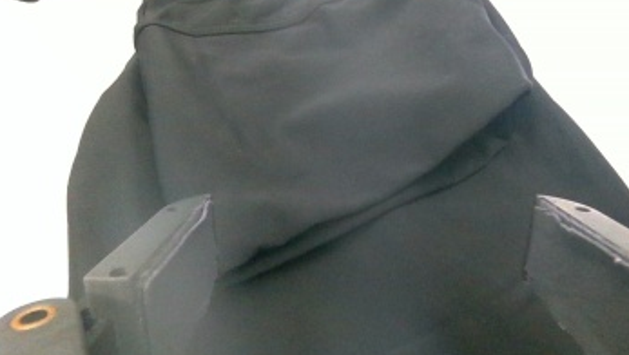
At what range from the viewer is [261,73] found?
0.22 m

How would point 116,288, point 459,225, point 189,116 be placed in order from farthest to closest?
point 189,116, point 459,225, point 116,288

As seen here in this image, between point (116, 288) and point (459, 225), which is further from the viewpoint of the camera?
point (459, 225)

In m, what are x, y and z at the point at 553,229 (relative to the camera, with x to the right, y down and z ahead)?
(0.051, 0.011, 0.081)

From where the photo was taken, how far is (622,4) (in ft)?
0.67

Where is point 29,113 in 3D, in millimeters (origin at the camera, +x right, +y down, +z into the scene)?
(-165, -37, 237)

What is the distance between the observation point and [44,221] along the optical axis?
0.632ft

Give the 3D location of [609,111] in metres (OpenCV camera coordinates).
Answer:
(0.133, -0.030, 0.171)

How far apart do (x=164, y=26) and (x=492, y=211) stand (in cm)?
21.8

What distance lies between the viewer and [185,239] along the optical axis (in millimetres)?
80

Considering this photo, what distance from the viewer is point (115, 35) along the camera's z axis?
10.67 inches

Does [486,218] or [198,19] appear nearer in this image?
[486,218]

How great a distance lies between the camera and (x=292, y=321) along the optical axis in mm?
156

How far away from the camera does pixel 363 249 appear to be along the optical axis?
165mm

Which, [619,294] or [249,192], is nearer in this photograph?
[619,294]

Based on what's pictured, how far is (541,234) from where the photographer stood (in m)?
0.09

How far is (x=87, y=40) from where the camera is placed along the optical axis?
0.27m

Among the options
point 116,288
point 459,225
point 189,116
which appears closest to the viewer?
point 116,288

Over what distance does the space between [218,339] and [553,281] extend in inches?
5.08

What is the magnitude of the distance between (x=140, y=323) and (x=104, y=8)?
295 millimetres

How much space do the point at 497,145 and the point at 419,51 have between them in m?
0.07

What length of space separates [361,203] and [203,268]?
0.09 metres

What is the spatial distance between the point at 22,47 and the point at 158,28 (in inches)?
4.01
